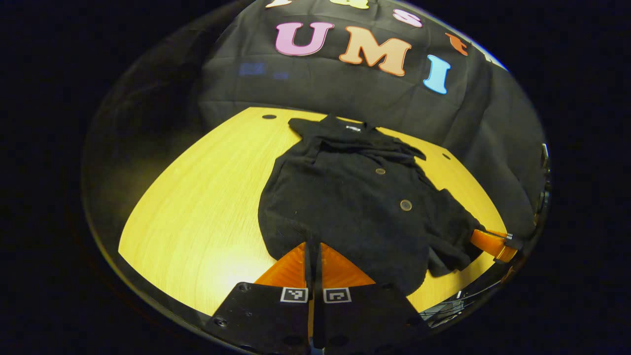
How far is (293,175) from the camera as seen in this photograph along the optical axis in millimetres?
251

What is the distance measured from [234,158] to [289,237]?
20.9cm

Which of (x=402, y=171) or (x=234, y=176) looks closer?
(x=234, y=176)

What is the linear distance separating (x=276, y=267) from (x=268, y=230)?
2.94 inches

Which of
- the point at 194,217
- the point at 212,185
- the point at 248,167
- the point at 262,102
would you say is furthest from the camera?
the point at 262,102

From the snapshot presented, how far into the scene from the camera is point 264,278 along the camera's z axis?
0.263 feet

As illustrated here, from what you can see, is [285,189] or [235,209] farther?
[285,189]

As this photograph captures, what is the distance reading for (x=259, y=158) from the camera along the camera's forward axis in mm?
285

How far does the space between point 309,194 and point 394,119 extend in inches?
28.91

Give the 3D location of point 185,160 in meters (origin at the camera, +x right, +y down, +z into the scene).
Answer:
(-0.275, -0.044, 0.243)

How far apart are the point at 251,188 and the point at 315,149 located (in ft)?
0.522

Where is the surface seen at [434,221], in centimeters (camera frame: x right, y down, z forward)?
(20.2, 8.2, 19.8)

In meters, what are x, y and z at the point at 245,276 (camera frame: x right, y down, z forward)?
(-0.071, 0.114, 0.118)

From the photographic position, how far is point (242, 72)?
1.886 ft

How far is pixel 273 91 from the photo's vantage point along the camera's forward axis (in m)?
0.674

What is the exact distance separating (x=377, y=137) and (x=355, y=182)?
22.3cm

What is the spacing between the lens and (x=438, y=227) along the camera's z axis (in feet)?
0.612

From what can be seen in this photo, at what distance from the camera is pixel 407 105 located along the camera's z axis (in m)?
0.619

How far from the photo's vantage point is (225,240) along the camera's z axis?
0.147 m

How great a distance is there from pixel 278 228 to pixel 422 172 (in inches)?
13.64

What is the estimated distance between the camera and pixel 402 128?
707 mm

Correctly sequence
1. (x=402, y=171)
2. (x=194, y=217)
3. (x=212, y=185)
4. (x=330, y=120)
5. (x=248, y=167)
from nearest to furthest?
(x=194, y=217), (x=212, y=185), (x=248, y=167), (x=402, y=171), (x=330, y=120)

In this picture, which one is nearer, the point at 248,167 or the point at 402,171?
the point at 248,167
